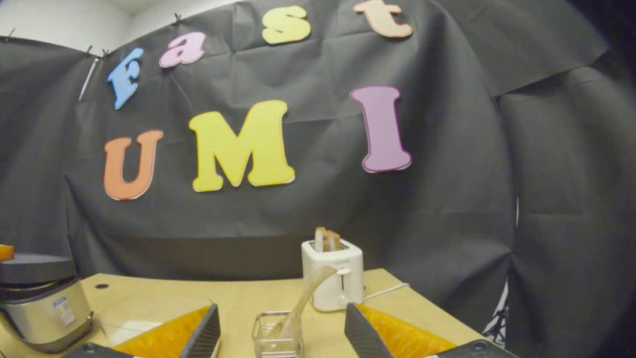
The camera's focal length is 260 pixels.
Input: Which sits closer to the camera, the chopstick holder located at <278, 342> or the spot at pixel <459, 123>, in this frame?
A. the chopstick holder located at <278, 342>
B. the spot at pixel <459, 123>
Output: A
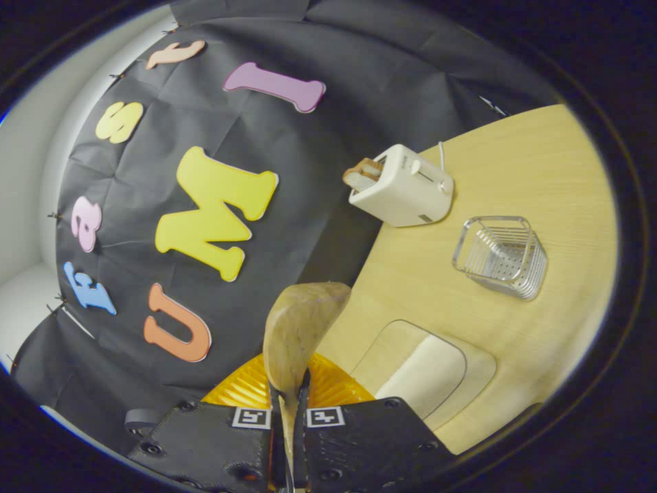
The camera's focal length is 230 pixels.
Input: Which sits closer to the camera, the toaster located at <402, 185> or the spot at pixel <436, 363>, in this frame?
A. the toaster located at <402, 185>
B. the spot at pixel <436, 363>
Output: B
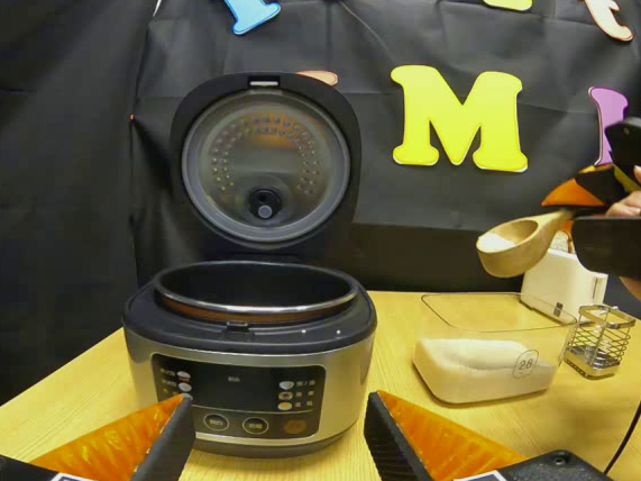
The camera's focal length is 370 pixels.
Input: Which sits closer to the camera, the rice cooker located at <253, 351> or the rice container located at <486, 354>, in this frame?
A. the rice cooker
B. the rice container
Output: A
